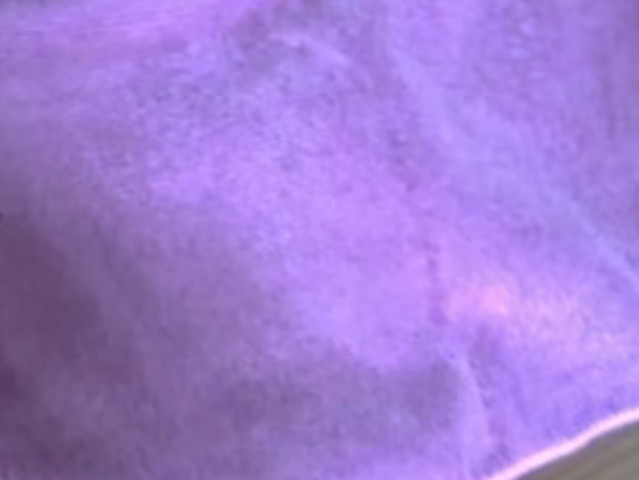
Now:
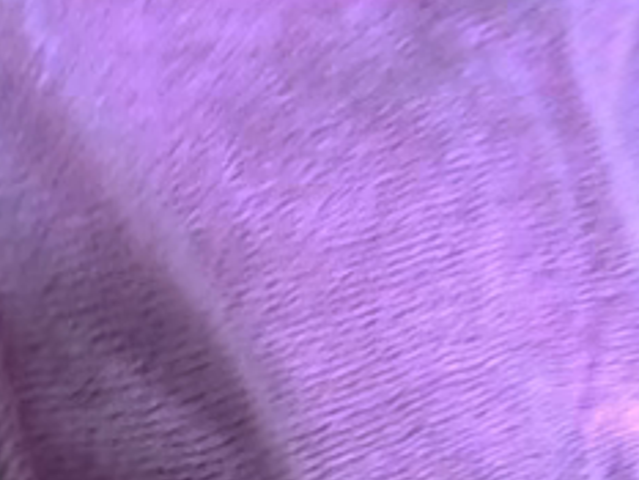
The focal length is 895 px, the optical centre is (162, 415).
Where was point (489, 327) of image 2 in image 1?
[326, 244]
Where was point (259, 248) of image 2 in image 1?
[125, 213]
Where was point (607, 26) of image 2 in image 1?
[437, 7]
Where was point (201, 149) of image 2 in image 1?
[75, 155]
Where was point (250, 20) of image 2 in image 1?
[107, 68]
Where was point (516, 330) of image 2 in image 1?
[353, 244]
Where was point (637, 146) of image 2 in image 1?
[485, 93]
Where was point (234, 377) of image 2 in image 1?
[101, 292]
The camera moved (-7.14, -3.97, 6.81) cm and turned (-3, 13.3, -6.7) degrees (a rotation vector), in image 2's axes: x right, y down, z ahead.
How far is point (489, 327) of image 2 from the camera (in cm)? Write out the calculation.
In image 1: (326, 244)
Lens distortion: small
Without the rotation = (326, 244) rotated by (3, -13.3, 6.7) degrees = (139, 206)
Shift in x = 139 - 489 = -350 px
Pixels from centre = 139 - 162 = -23 px
Depth = (focal length * move right - pixels from centre * move ahead) / shift = (895 * (-7.14) - (-23) * 6.81) / (-350) = (-6390.3 - (-156.63)) / (-350) = -6233.67 / (-350) = 17.8 cm
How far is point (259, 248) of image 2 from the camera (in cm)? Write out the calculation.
In image 1: (125, 213)
Lens distortion: small
Without the rotation = (125, 213) rotated by (3, -13.3, 6.7) degrees = (-62, 139)
Shift in x = -62 - 259 = -321 px
Pixels from centre = -62 - 162 = -224 px
Depth = (focal length * move right - pixels from centre * move ahead) / shift = (895 * (-7.14) - (-224) * 6.81) / (-321) = (-6390.3 - (-1525.44)) / (-321) = -4864.86 / (-321) = 15.2 cm
